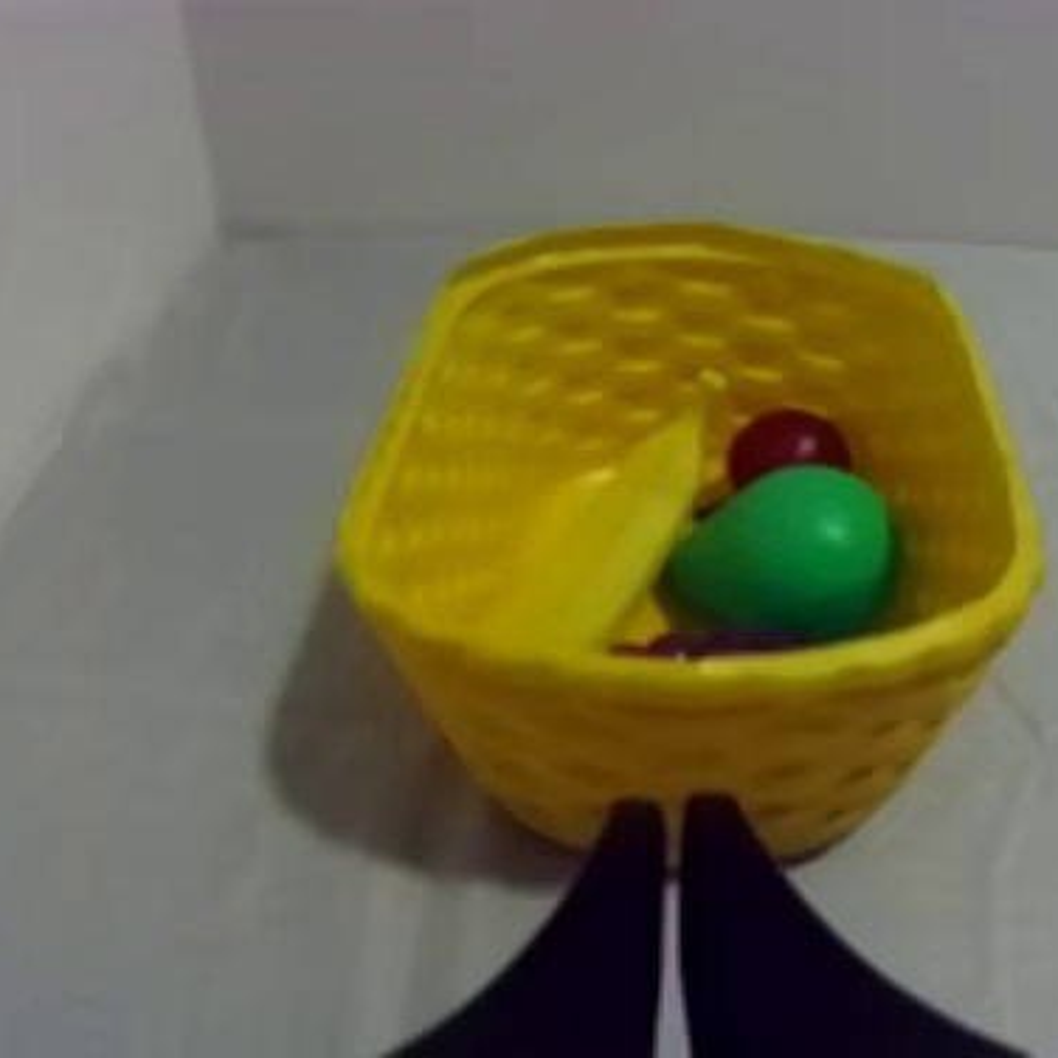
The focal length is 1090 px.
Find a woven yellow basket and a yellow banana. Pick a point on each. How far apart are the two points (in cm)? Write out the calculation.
Woven yellow basket: pixel (825, 749), depth: about 26.2 cm
Yellow banana: pixel (600, 541), depth: about 37.6 cm
Difference across the image: about 7.8 cm
Depth difference = 37.6 - 26.2 = 11.4 cm
Distance = sqrt(difference across the image^2 + depth difference^2) = sqrt(7.8^2 + 11.4^2) = 13.8 cm
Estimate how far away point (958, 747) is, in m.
0.347
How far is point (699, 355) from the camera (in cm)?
42.3
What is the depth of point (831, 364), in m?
0.410
